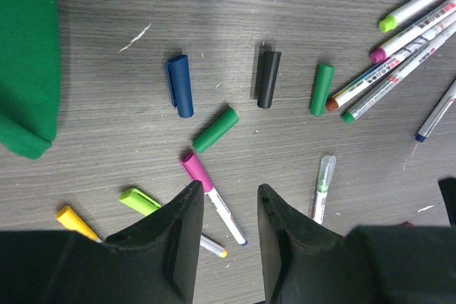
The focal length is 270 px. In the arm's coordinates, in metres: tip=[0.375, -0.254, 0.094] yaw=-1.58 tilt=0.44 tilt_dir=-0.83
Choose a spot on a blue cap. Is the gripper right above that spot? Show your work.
Blue cap: pixel (177, 66)
Spot straight below the gripper: (198, 126)
Gap right in the image ≈ -0.013 m
Gap up in the image ≈ 0.051 m
Image right, in the arm's axes = (cos(yaw), sin(yaw)) = (cos(-1.58), sin(-1.58)) = (-0.009, -1.000)
Image up, in the arm's axes = (-sin(yaw), cos(yaw)) = (1.000, -0.009)
Move = gap right × image right + gap up × image up = -0.013 × (-0.009, -1.000) + 0.051 × (1.000, -0.009) = (0.051, 0.013) m
New position = tip + move = (0.375, -0.254) + (0.051, 0.013) = (0.426, -0.241) m
Length of the move = √(0.051² + 0.013²) = 0.053 m
Lined up (within 0.02 m)? 0.053 ≥ 0.02, so no
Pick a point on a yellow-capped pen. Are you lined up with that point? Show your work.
Yellow-capped pen: pixel (70, 220)
Spot straight below the gripper: (198, 126)
Gap right in the image ≈ -0.106 m
Gap up in the image ≈ -0.062 m
Image right, in the arm's axes = (cos(yaw), sin(yaw)) = (cos(-1.58), sin(-1.58)) = (-0.009, -1.000)
Image up, in the arm's axes = (-sin(yaw), cos(yaw)) = (1.000, -0.009)
Move = gap right × image right + gap up × image up = -0.106 × (-0.009, -1.000) + (-0.062) × (1.000, -0.009) = (-0.061, 0.107) m
New position = tip + move = (0.375, -0.254) + (-0.061, 0.107) = (0.314, -0.147) m
Length of the move = √((-0.061)² + 0.107²) = 0.123 m
Lined up (within 0.02 m)? 0.123 ≥ 0.02, so no
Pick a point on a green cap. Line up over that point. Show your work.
Green cap: pixel (325, 69)
Spot straight below the gripper: (198, 126)
Gap right in the image ≈ 0.097 m
Gap up in the image ≈ 0.039 m
Image right, in the arm's axes = (cos(yaw), sin(yaw)) = (cos(-1.58), sin(-1.58)) = (-0.009, -1.000)
Image up, in the arm's axes = (-sin(yaw), cos(yaw)) = (1.000, -0.009)
Move = gap right × image right + gap up × image up = 0.097 × (-0.009, -1.000) + 0.039 × (1.000, -0.009) = (0.038, -0.097) m
New position = tip + move = (0.375, -0.254) + (0.038, -0.097) = (0.413, -0.351) m
Length of the move = √(0.038² + (-0.097)²) = 0.104 m
Lined up already (within 0.02 m)? 0.104 ≥ 0.02, so no
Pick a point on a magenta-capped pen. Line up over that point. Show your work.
Magenta-capped pen: pixel (189, 161)
Spot straight below the gripper: (198, 126)
Gap right in the image ≈ -0.011 m
Gap up in the image ≈ -0.024 m
Image right, in the arm's axes = (cos(yaw), sin(yaw)) = (cos(-1.58), sin(-1.58)) = (-0.009, -1.000)
Image up, in the arm's axes = (-sin(yaw), cos(yaw)) = (1.000, -0.009)
Move = gap right × image right + gap up × image up = -0.011 × (-0.009, -1.000) + (-0.024) × (1.000, -0.009) = (-0.024, 0.011) m
New position = tip + move = (0.375, -0.254) + (-0.024, 0.011) = (0.351, -0.243) m
Length of the move = √((-0.024)² + 0.011²) = 0.026 m
Lined up already (within 0.02 m)? 0.026 ≥ 0.02, so no
